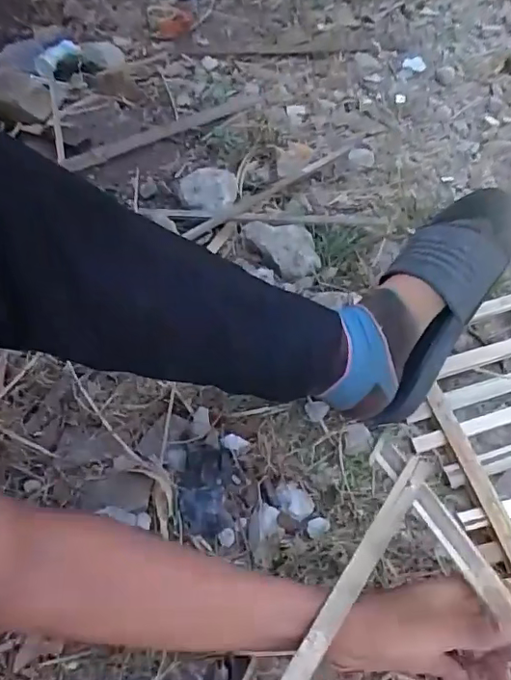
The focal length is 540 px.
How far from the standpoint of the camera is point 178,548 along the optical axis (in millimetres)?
386

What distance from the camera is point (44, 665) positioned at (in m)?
0.457

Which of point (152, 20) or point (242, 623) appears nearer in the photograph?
point (242, 623)

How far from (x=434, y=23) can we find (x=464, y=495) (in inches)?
37.84

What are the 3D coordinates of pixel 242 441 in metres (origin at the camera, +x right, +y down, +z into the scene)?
(-0.013, 0.105, 0.551)

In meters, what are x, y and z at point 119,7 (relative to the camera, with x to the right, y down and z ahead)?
(-0.285, -0.697, 1.121)

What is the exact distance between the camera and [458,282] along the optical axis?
50.6 cm

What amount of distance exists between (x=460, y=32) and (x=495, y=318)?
712 mm

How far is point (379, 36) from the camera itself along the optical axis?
1.043 metres

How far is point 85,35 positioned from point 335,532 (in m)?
1.117

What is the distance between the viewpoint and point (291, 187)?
74.4 centimetres

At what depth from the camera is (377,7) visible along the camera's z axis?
108.6 centimetres

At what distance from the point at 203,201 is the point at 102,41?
580 millimetres

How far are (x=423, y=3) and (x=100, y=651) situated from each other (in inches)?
48.98

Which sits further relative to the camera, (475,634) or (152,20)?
(152,20)

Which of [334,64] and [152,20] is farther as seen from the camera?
[152,20]

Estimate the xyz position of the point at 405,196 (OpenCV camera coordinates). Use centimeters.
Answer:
(20.9, -20.0, 74.8)

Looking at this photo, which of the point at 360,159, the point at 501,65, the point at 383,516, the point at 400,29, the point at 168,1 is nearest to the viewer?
the point at 383,516

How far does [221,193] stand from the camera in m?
0.727

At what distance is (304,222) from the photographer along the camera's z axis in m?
0.705

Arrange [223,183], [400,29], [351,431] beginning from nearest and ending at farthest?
[351,431]
[223,183]
[400,29]

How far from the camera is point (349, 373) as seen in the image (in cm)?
49.7

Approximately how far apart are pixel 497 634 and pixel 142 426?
379 millimetres
